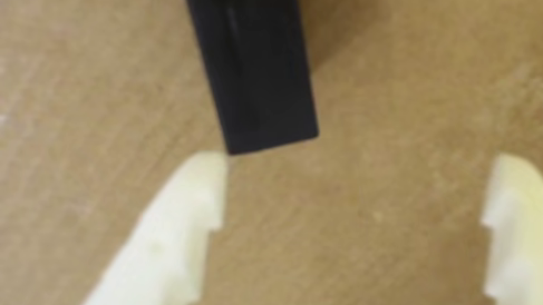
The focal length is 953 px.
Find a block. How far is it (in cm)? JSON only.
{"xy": [245, 22], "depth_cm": 14.7}
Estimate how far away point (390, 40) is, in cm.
18.0
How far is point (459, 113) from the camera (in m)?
0.191
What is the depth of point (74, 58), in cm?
17.2
